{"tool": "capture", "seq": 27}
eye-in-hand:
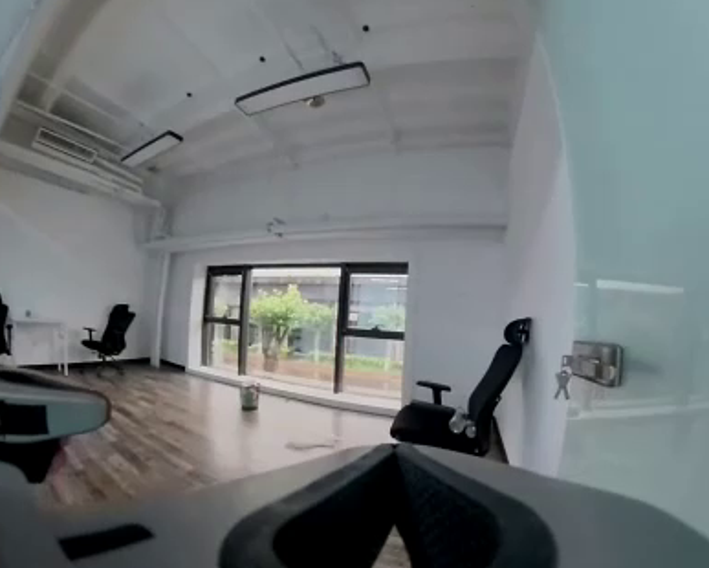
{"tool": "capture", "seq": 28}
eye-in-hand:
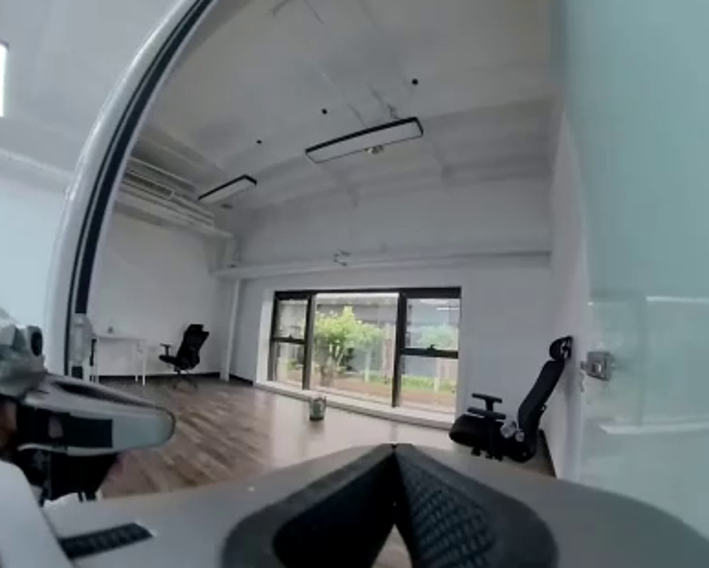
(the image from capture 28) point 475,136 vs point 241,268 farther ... point 241,268
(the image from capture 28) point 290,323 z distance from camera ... 5.32 m
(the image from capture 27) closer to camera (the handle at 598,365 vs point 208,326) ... the handle at 598,365
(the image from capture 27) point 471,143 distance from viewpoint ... 2.88 m
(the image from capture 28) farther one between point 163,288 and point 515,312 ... point 163,288
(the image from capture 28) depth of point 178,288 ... 5.09 m
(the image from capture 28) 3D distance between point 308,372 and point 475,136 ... 4.46 m
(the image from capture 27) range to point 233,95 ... 2.89 m
